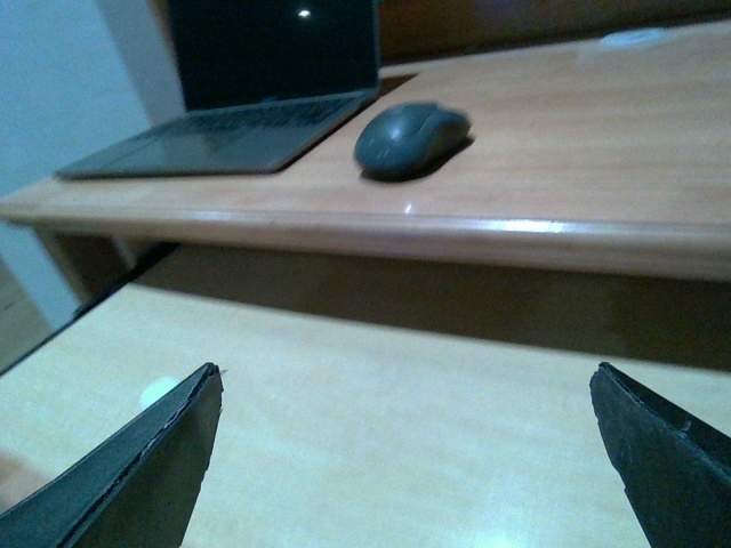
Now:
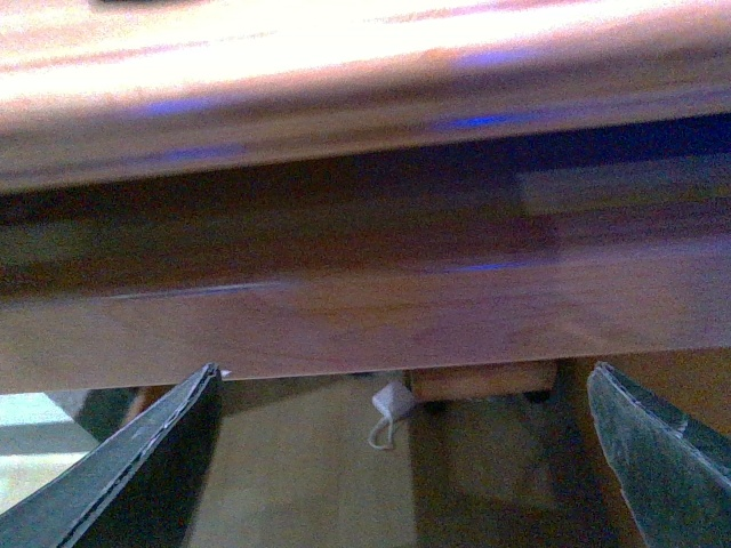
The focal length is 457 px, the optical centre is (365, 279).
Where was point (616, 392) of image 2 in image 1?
on the gripper
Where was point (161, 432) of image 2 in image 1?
on the gripper
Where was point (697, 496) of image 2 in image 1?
on the gripper
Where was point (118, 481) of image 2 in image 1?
on the gripper
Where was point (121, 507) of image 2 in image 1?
on the gripper
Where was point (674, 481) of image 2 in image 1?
on the gripper
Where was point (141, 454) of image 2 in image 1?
on the gripper
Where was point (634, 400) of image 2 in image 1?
on the gripper
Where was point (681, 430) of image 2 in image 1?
on the gripper
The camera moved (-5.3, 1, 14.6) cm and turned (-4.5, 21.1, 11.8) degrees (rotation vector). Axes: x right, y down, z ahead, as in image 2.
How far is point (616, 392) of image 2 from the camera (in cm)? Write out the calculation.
In image 1: it moves with the camera, so can't triangulate
Estimated depth: about 9.2 cm
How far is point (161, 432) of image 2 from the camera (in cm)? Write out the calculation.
In image 1: it moves with the camera, so can't triangulate
Estimated depth: about 7.5 cm
